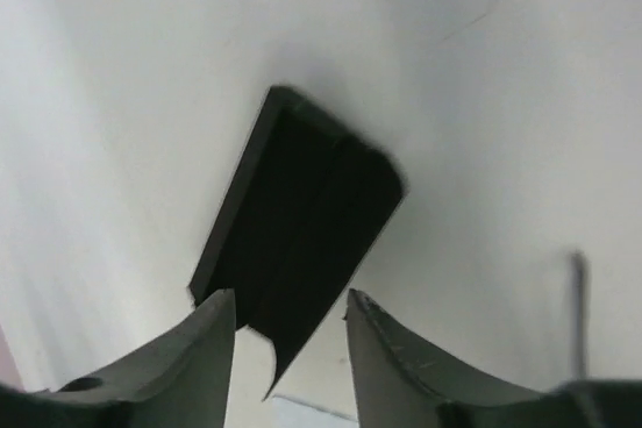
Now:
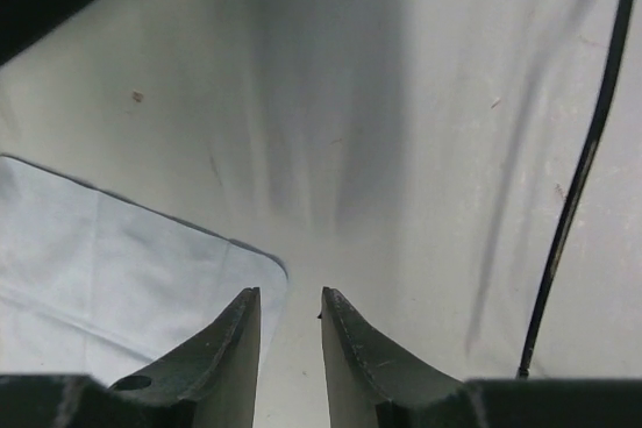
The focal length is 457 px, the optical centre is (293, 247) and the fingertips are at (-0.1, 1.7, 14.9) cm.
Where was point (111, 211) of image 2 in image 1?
[338, 424]
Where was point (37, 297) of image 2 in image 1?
out of view
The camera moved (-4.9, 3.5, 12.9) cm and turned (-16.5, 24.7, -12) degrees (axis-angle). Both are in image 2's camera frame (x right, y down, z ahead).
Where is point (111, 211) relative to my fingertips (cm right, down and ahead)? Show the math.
In image 1: (338, 424)
Lens distortion: small
Corrected for the turn = (338, 424) rotated by (16.5, -24.7, 12) degrees = (114, 274)
Disparity in y = 274 - 211 = 63 px
Pixels from centre = 274 - 247 = 27 px
Depth = (focal length * move down - pixels from centre * move ahead) / disparity = (457 * 3.5 - 27 * 12.9) / 63 = (1599.5 - 348.3) / 63 = 1251.2 / 63 = 19.9 cm
Right of the camera = (x - centre x) * depth / focal length = (111 - 293) * 19.9 / 457 = -7.9 cm
Down from the camera = (y - centre y) * depth / focal length = (211 - 247) * 19.9 / 457 = -1.6 cm
From the fingertips = (right, down, depth) - fingertips = (-7.9, -1.6, 19.9) - (-0.1, 1.7, 14.9) = (-7.8, -3.3, 5.0) cm
Between the fingers? no
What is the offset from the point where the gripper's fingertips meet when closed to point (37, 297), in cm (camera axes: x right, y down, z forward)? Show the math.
In image 1: out of view, so can't triangulate
Depth by eye ~ 22.2 cm
Right of the camera ~ -12.6 cm
Down from the camera ~ 2.5 cm
From the fingertips = (right, down, depth) - fingertips = (-12.6, 2.5, 22.2) - (-0.1, 1.7, 14.9) = (-12.5, 0.8, 7.3) cm
Between the fingers? no
